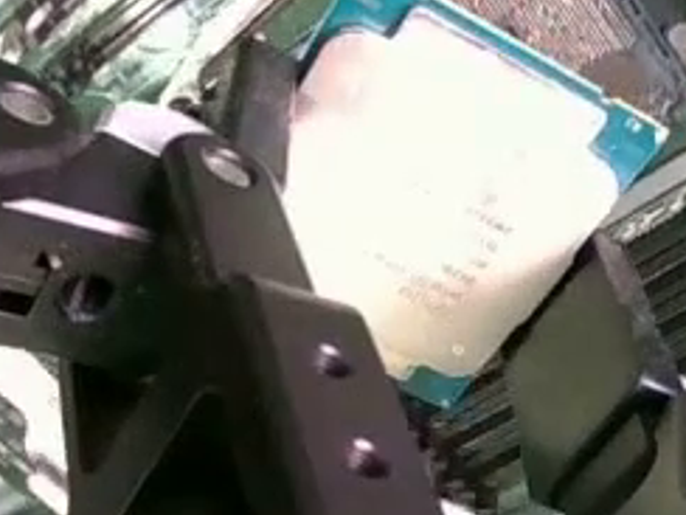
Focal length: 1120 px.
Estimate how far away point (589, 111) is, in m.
0.142
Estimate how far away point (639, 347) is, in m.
0.128
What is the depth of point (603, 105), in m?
0.143
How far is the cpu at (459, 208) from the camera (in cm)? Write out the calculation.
True size ≈ 4.3 cm
Edge pixels: (292, 102), (563, 274)
Size in the image = √((563 − 292)² + (274 − 102)²) = 321 px
Distance from the camera = focal length × true size ÷ size in the image = 1120 × 4.3 ÷ 321 = 15.0 cm
